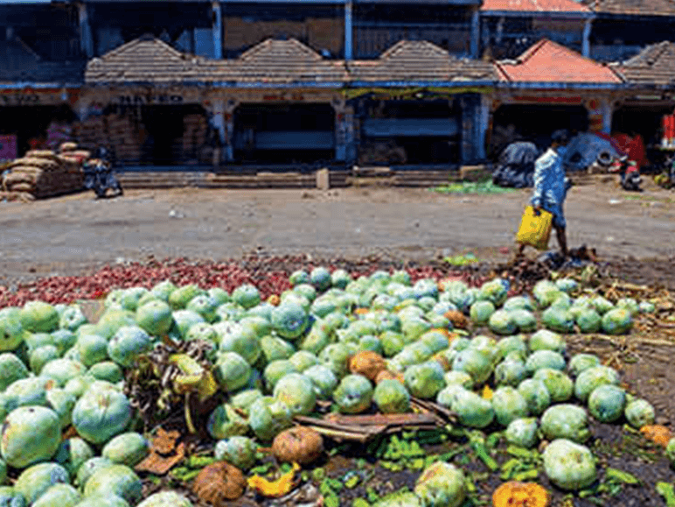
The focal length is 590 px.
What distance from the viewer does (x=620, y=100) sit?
23.1m

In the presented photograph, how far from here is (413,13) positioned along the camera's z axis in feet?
79.7

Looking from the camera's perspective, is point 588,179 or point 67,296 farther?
point 588,179

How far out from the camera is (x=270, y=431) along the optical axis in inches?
115

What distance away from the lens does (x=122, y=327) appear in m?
3.39

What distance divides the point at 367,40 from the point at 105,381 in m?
23.2

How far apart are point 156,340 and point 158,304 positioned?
21 cm

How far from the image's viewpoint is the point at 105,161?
1900cm

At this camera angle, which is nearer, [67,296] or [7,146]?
[67,296]

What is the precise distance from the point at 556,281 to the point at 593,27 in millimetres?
23954

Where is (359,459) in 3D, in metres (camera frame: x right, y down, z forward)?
(0.11, 1.01, 2.89)

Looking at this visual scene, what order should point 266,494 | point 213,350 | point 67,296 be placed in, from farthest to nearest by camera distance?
point 67,296
point 213,350
point 266,494

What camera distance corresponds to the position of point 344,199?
17484mm

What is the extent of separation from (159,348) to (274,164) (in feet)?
64.8

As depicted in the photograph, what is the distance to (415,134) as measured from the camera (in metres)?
23.7

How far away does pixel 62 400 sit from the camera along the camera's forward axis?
9.41 ft

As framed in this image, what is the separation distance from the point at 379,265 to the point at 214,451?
16.1ft

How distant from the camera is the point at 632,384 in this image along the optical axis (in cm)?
391

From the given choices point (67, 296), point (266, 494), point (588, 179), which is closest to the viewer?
point (266, 494)

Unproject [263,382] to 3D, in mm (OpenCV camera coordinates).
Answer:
(-418, 727, 3325)

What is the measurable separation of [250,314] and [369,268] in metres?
3.71

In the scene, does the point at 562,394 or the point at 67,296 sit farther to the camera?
the point at 67,296

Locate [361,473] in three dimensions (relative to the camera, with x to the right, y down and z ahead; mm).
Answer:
(114, 1041, 2778)
